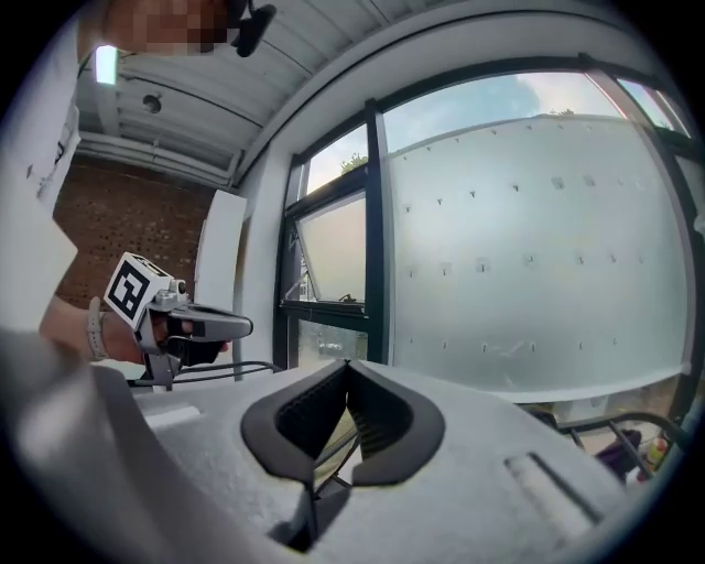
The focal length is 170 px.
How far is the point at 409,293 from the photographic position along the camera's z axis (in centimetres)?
72.5

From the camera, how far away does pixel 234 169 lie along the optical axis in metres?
1.501

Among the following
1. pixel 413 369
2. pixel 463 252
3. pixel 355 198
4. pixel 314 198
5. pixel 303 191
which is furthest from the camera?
pixel 303 191

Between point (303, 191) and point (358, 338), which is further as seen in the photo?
point (303, 191)

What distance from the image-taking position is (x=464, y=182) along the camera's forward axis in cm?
58.7

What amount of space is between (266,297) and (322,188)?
90.5cm

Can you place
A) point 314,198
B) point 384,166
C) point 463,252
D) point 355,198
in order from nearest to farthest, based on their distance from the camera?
1. point 463,252
2. point 384,166
3. point 355,198
4. point 314,198

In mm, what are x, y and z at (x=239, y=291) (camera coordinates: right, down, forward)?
(-790, 93, 1083)

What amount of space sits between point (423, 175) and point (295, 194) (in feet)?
3.662

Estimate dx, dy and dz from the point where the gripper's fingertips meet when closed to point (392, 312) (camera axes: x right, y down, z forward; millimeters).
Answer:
(210, 103, 639)

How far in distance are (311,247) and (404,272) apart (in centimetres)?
78.9

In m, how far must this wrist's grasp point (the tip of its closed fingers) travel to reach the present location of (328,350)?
0.987

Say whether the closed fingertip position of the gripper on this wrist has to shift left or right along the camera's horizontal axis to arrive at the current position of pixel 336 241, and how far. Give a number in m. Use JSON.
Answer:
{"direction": "left", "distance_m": 0.074}

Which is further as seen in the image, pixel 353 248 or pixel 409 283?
pixel 353 248

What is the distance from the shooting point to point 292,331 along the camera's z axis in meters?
1.237

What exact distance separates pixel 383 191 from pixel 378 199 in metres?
0.062

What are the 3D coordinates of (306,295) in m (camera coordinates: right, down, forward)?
(-0.343, 0.141, 1.336)

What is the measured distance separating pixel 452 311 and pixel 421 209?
473 mm

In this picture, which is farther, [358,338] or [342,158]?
[342,158]

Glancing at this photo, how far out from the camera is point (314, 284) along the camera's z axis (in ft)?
4.169

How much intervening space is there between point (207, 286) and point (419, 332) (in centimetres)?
123.8

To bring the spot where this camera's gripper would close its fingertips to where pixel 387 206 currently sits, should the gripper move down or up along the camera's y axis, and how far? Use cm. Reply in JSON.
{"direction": "up", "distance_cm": 40.8}

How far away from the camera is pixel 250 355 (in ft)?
3.488

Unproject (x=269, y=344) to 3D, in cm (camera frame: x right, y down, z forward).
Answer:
(-62.0, 51.5, 118.5)

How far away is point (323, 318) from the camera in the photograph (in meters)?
0.911

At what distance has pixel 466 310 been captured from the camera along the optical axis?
0.566 meters

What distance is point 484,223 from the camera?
538 millimetres
